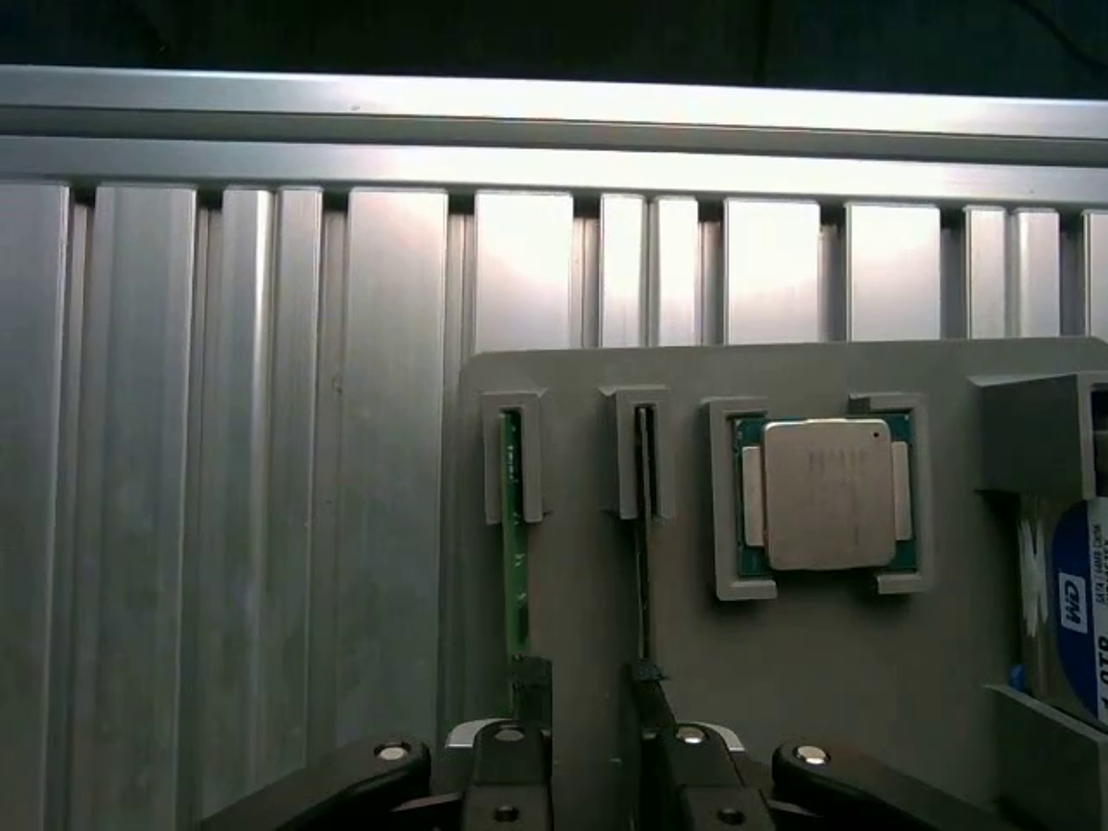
Prompt: Teleop here, how wide is the square silver processor @ (828, 466) so I can set the jaws? Answer in a sentence.
Response: The square silver processor @ (828, 466) measures 1.4 inches across.

Prompt: distance from camera to the square silver processor @ (828, 466)? Answer in a sentence.
Response: The distance between the camera and the square silver processor @ (828, 466) comes out to 7.6 inches.

